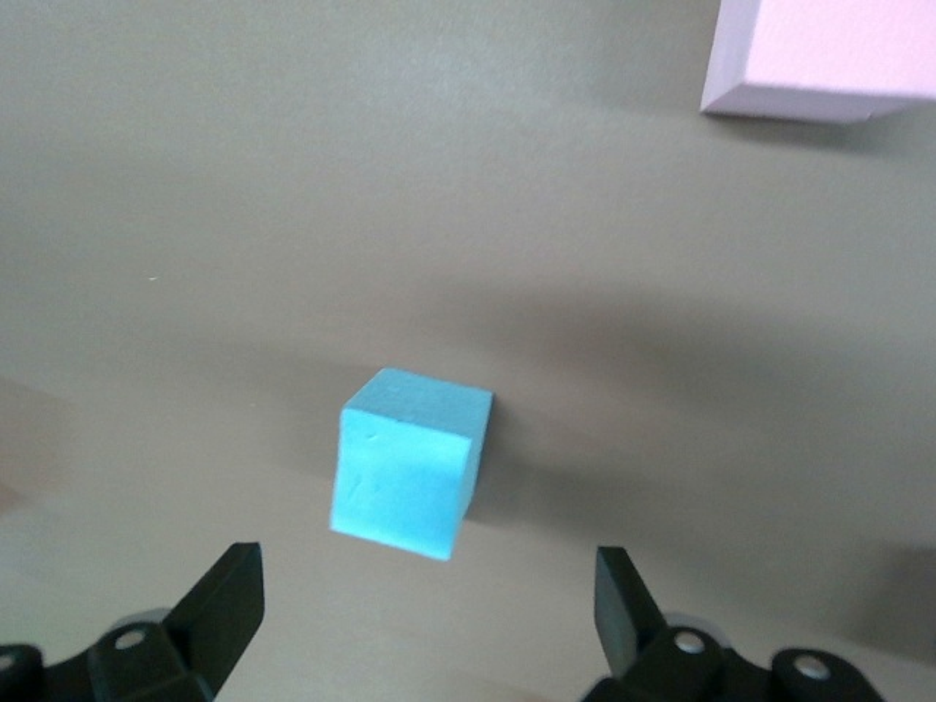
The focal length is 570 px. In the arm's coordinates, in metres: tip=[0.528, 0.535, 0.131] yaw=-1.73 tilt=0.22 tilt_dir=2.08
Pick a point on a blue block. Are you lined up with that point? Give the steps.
Blue block: pixel (411, 439)
Spot straight below the gripper: (482, 434)
Gap right in the image ≈ -0.029 m
Gap up in the image ≈ 0.002 m
Image right, in the arm's axes = (cos(yaw), sin(yaw)) = (cos(-1.73), sin(-1.73)) = (-0.159, -0.987)
Image up, in the arm's axes = (-sin(yaw), cos(yaw)) = (0.987, -0.159)
Move = gap right * image right + gap up * image up = -0.029 * (-0.159, -0.987) + 0.002 * (0.987, -0.159) = (0.007, 0.028) m
Goal = tip + move = (0.528, 0.535) + (0.007, 0.028) = (0.535, 0.563) m
Distance to move = sqrt(0.007^2 + 0.028^2) = 0.029 m
Lined up (within 0.02 m)? 0.029 >= 0.02, so no
